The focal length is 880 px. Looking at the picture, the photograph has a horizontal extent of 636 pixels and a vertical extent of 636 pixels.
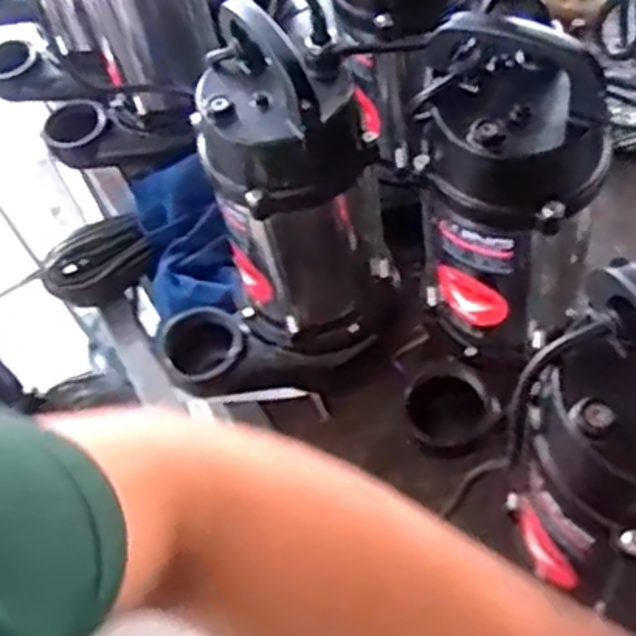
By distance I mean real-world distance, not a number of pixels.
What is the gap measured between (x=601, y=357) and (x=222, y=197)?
12.18 inches

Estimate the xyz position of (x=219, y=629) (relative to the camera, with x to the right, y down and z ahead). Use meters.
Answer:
(-0.046, 0.141, 0.425)

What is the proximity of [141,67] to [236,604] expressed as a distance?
658 millimetres

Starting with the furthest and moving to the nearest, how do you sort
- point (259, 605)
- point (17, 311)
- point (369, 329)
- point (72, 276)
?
point (17, 311) > point (72, 276) > point (369, 329) > point (259, 605)

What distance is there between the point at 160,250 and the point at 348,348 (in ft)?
0.809

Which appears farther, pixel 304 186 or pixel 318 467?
pixel 304 186

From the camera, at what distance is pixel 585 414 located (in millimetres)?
456

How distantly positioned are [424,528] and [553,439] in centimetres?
11.1

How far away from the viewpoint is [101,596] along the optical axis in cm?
33.2

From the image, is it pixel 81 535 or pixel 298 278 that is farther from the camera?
pixel 298 278

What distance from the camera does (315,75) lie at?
60.5 cm

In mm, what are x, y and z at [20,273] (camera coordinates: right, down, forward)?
(-577, -86, 1690)

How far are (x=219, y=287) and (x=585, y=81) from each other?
0.413 m

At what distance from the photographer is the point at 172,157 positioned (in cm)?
94.9

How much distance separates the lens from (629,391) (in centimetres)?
46.4

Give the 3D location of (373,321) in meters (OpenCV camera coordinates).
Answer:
(0.049, 0.002, 0.797)

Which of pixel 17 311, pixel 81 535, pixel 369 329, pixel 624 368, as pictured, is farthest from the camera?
pixel 17 311

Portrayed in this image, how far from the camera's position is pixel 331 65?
0.599 meters

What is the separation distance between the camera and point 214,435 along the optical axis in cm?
41.0

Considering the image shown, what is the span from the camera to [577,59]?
0.531 meters

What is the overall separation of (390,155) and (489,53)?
25.3cm

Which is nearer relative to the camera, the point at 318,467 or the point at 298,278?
the point at 318,467

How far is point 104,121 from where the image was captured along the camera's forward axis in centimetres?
94.1
